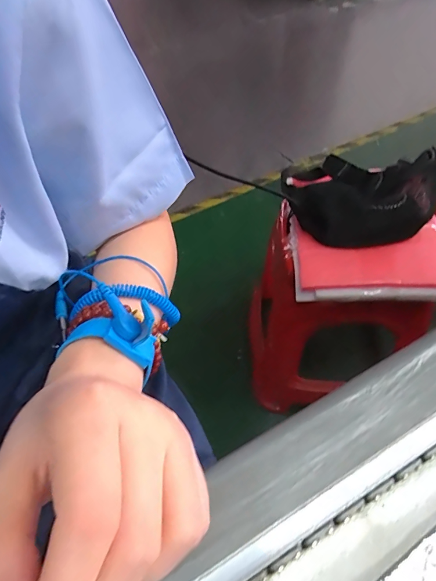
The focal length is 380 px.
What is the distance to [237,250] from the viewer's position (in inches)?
64.39

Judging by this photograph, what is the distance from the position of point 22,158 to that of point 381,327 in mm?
656

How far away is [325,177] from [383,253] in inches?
6.75

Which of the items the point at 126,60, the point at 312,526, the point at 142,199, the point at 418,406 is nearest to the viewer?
the point at 312,526

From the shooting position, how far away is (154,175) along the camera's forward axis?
0.957 ft

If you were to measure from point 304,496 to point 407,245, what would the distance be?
0.536m

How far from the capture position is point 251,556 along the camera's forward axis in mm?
161

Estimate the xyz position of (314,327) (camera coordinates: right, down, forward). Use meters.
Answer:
(0.209, 0.079, 0.803)

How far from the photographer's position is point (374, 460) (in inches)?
6.96

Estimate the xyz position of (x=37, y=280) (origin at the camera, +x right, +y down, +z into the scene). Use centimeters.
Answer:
(-12.0, -0.7, 25.6)

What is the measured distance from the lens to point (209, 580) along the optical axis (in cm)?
15.6

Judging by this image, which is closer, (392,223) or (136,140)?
(136,140)

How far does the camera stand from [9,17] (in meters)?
0.164

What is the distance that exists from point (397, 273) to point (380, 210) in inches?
4.08

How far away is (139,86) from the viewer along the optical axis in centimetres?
24.8

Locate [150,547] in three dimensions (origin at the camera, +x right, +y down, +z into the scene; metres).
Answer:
(-0.020, 0.074, 0.107)

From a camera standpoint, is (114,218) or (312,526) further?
(114,218)

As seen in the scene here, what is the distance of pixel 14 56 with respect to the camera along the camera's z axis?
0.561 ft

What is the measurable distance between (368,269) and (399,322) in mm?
132

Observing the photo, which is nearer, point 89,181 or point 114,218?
point 89,181

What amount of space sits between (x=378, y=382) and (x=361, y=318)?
55.2cm

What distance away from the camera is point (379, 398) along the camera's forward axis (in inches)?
7.68

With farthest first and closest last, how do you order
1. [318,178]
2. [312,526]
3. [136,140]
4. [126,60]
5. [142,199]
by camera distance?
[318,178] → [142,199] → [136,140] → [126,60] → [312,526]
